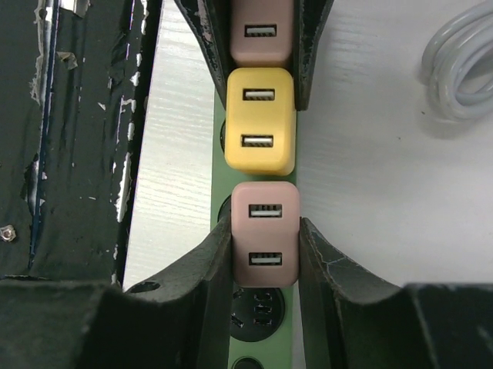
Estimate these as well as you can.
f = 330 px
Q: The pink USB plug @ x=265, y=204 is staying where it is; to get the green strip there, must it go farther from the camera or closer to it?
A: closer
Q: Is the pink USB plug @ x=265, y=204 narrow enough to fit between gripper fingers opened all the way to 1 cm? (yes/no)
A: no
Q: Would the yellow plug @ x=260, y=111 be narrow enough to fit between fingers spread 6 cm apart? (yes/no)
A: yes
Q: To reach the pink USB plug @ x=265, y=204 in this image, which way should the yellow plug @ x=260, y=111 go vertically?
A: down
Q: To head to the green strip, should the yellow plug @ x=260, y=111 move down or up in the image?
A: down
